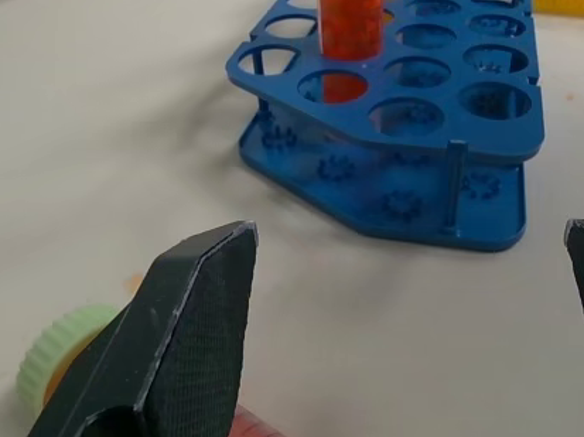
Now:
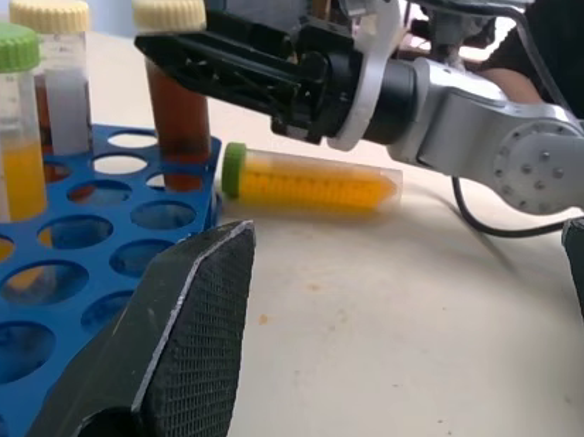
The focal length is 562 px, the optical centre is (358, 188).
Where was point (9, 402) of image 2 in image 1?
[431, 98]
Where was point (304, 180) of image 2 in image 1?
out of view
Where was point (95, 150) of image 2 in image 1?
out of view
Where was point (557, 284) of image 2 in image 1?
out of view
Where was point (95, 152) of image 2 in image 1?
out of view
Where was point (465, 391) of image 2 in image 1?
out of view
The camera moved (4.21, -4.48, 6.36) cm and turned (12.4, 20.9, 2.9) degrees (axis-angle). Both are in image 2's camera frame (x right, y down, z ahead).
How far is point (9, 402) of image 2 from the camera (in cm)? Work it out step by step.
In image 1: (431, 98)
Lens distortion: too large to triangulate
Depth by eye ≈ 14.8 cm
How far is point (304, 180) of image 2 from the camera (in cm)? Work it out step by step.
In image 1: out of view, so can't triangulate
Depth by eye ≈ 36.4 cm
